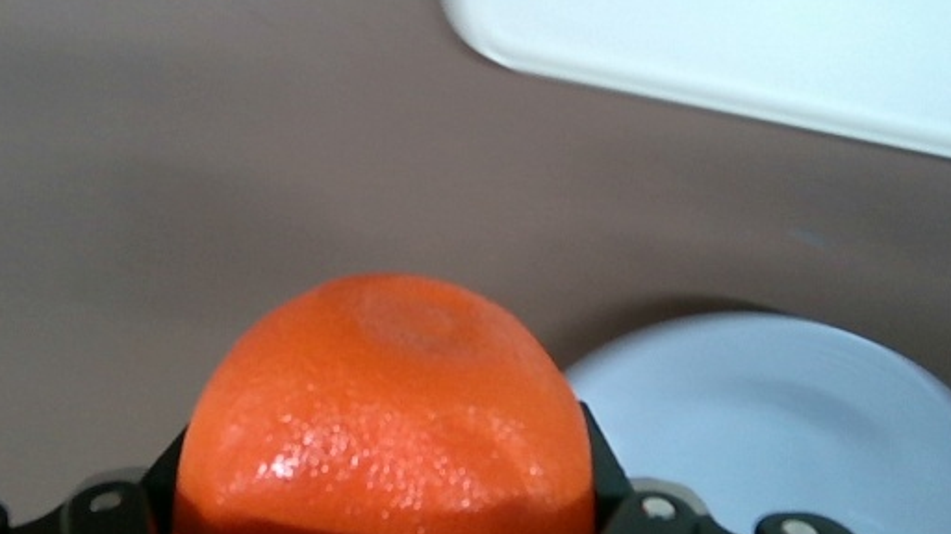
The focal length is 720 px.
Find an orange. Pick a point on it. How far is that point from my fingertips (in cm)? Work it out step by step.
Where the fingertips would meet: at (400, 452), depth ≈ 16.4 cm
Orange: at (388, 460), depth ≈ 10.7 cm
Forward = object depth - fingertip depth = 10.7 - 16.4 = -5.7 cm
Right of the fingertips ≈ 0.2 cm
Down from the fingertips ≈ -2.0 cm
Distance = √(forward² + right² + down²) = √((-5.7)² + 0.2² + (-2.0)²) = 6.0 cm
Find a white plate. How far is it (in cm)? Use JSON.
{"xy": [766, 412], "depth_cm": 33.5}
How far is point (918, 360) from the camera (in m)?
0.332
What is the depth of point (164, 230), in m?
0.356
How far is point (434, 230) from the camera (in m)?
0.342
